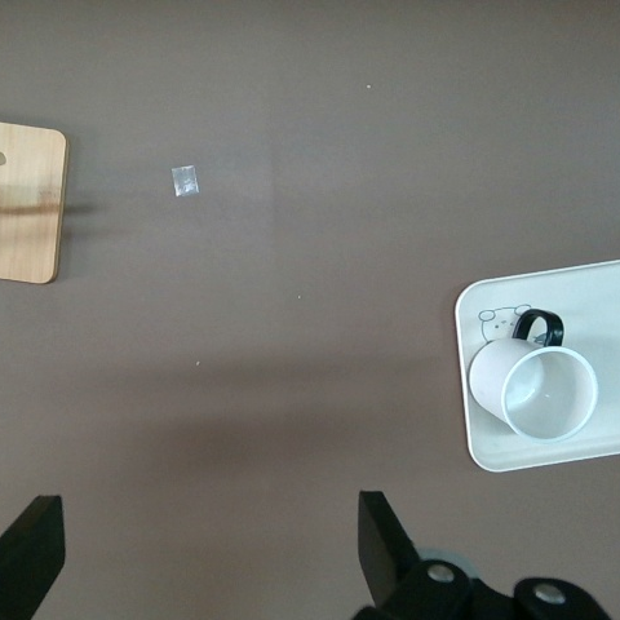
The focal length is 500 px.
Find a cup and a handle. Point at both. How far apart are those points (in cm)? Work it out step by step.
Cup: at (535, 386), depth ≈ 56.0 cm
Handle: at (553, 322), depth ≈ 52.2 cm
Offset across the image ≈ 7.3 cm
Depth offset = 56.0 - 52.2 = 3.8 cm
Straight-line distance = √(offset across the image² + depth offset²) = √(7.3² + 3.8²) = 8.2 cm
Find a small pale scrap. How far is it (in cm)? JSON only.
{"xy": [185, 181], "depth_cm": 52.7}
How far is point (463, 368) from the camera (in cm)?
55.4
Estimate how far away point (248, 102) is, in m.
0.520
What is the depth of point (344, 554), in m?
0.576
